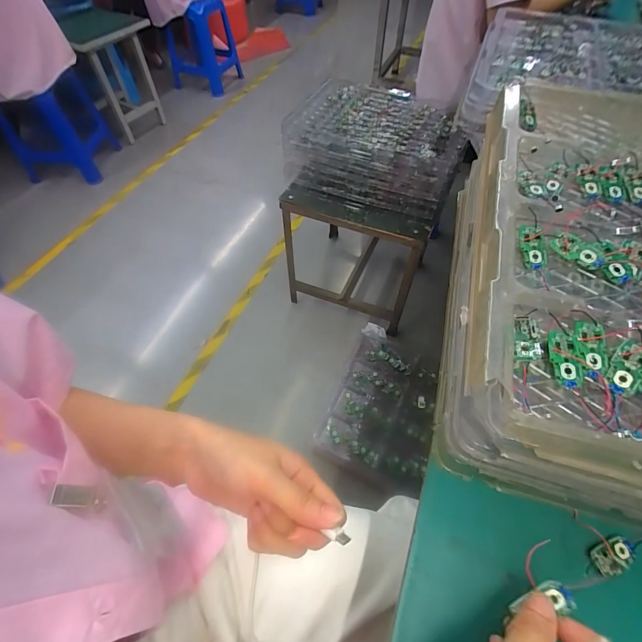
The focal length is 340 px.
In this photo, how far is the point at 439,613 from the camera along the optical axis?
0.787 ft

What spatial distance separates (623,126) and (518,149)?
0.142 m

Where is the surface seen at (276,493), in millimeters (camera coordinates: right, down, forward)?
(-30, 115, 231)

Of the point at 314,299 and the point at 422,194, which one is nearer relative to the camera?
the point at 422,194

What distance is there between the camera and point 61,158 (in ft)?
5.320

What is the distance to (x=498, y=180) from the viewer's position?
1.030 ft

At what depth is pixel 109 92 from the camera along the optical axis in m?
1.801

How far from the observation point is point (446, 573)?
0.827ft

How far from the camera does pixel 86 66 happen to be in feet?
5.508

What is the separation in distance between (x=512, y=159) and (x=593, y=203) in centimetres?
8.1

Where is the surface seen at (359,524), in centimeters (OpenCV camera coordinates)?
(4.6, 24.7, 41.8)

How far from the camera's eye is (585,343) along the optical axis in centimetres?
23.7

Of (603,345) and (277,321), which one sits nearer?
(603,345)

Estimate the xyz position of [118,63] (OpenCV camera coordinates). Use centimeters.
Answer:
(-121.4, -154.4, 206.5)

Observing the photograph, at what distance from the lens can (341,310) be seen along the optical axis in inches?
47.80

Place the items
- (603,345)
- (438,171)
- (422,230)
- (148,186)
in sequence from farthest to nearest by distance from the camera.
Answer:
(148,186), (422,230), (438,171), (603,345)

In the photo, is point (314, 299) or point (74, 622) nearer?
point (74, 622)

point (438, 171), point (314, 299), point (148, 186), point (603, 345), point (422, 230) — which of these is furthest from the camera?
point (148, 186)

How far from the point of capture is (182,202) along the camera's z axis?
184.9 cm

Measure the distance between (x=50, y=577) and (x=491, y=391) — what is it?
0.911 ft

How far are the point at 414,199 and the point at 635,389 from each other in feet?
2.318

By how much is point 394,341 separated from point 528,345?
35.21 inches

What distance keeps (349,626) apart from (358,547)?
69 mm
